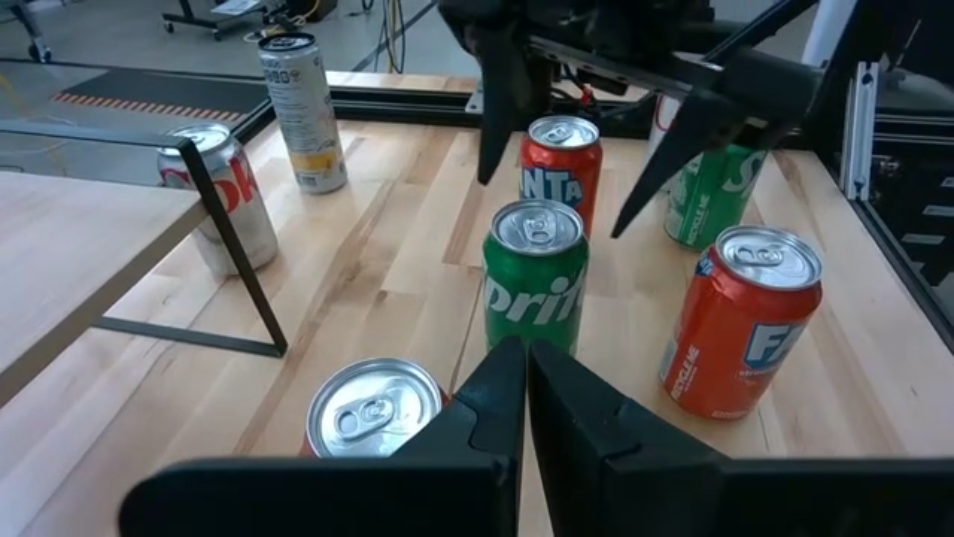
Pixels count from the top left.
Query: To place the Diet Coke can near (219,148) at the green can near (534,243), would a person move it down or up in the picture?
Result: down
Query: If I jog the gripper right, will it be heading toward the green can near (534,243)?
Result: yes
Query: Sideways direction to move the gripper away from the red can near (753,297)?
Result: left
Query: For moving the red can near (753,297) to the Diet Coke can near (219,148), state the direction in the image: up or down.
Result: up
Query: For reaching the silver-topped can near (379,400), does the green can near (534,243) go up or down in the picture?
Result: down
